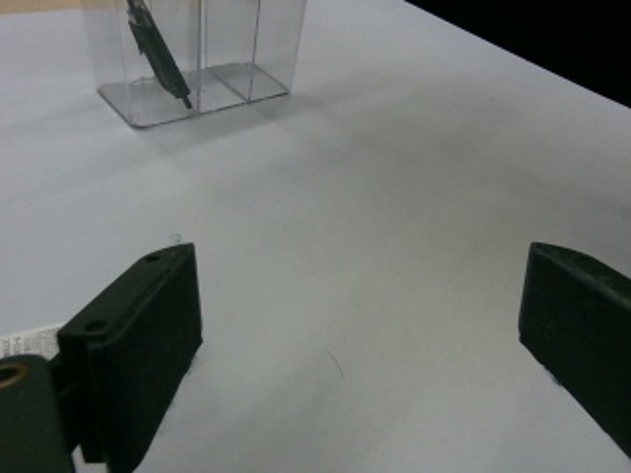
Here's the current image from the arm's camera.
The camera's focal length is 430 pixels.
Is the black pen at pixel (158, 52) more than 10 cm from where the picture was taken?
Yes.
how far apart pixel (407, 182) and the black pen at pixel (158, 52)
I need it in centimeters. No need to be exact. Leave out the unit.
17
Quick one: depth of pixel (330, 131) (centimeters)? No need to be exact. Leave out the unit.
31
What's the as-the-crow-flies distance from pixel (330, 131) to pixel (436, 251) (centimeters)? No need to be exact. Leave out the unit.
12
